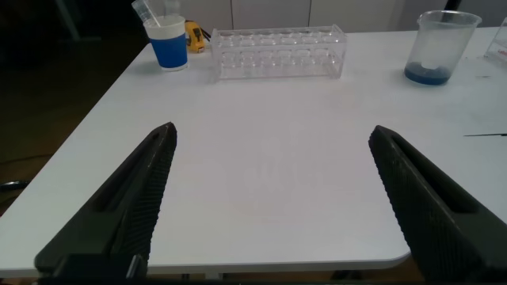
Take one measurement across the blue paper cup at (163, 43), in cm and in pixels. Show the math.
Physical size: about 6.3 cm
Edge pixels: (152, 44), (185, 42)
Apparent size = sqrt((185 - 152)^2 + (44 - 42)^2) = 33 px
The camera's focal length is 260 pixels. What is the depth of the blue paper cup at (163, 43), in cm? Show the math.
Distance from the camera = focal length * physical size / apparent size = 260 * 6.3 / 33 = 49.6 cm
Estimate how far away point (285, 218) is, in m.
0.255
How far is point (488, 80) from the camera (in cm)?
45.1
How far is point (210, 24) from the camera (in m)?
1.313
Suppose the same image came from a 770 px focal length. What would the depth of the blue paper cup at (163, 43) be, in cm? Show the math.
Distance from the camera = focal length * physical size / apparent size = 770 * 6.3 / 33 = 147.0 cm
